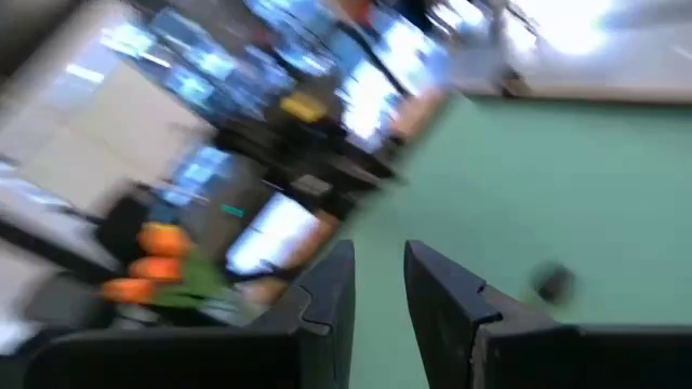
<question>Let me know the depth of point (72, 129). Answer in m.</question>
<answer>2.67m</answer>
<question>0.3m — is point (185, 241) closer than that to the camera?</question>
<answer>No</answer>
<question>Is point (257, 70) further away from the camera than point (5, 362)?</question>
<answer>Yes</answer>
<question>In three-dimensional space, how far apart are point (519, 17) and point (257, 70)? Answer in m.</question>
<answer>2.20m</answer>
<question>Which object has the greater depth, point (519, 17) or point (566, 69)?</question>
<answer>Point (519, 17)</answer>
